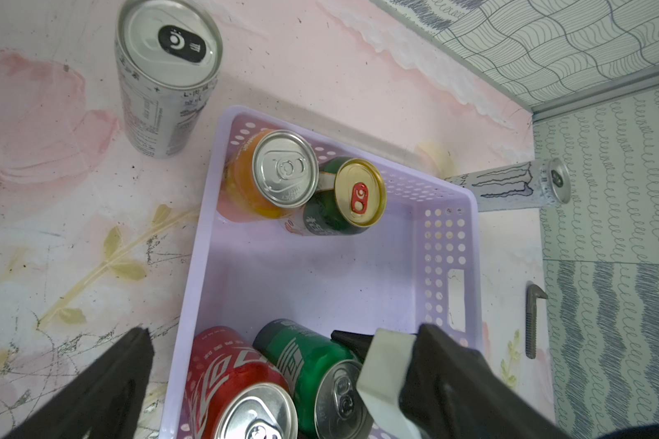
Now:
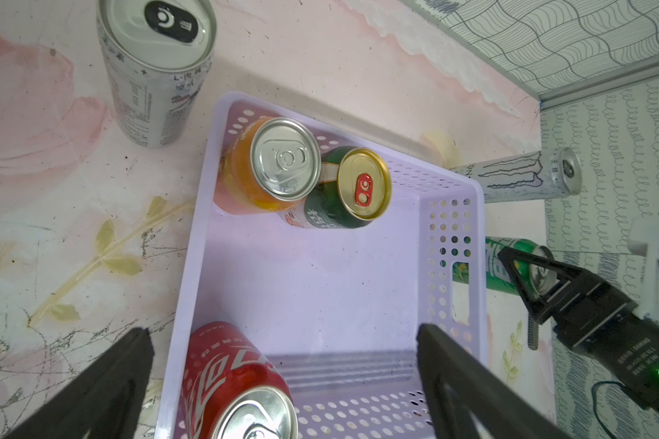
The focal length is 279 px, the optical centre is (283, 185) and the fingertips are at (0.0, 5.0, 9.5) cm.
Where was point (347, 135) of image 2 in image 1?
[344, 146]
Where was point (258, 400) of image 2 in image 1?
[260, 396]
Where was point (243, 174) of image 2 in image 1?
[245, 183]
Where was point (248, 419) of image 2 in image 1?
[250, 414]
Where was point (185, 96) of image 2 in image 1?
[192, 110]
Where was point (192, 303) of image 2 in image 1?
[195, 309]
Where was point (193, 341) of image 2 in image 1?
[196, 345]
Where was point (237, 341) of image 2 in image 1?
[238, 343]
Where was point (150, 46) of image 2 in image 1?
[162, 66]
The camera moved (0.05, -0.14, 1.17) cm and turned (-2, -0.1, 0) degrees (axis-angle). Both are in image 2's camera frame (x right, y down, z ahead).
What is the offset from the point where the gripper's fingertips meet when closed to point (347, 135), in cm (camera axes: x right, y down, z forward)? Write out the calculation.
In image 1: (344, 146)
Lens distortion: small
Corrected for the turn = (344, 146) rotated by (2, 0.1, 0) degrees = (345, 136)
Shift in x = 345 - 347 = -2 px, too small to triangulate
Estimated depth ≈ 26.2 cm
Right of the camera ≈ 6.0 cm
Down from the camera ≈ -4.4 cm
From the fingertips = (right, down, depth) - fingertips = (6.0, -4.4, 26.2) - (0.0, 5.0, 9.5) = (6.0, -9.4, 16.7) cm
Between the fingers? no
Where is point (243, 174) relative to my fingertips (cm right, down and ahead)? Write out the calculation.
In image 1: (245, 183)
Lens distortion: small
Corrected for the turn = (245, 183) rotated by (2, 0.1, 0) degrees = (245, 173)
Shift in x = 245 - 243 = 2 px, too small to triangulate
Estimated depth ≈ 18.5 cm
Right of the camera = (x - centre x) * depth / focal length = (243 - 283) * 18.5 / 279 = -2.7 cm
Down from the camera = (y - centre y) * depth / focal length = (174 - 185) * 18.5 / 279 = -0.7 cm
From the fingertips = (right, down, depth) - fingertips = (-2.7, -0.7, 18.5) - (0.0, 5.0, 9.5) = (-2.7, -5.7, 9.0) cm
Between the fingers? no
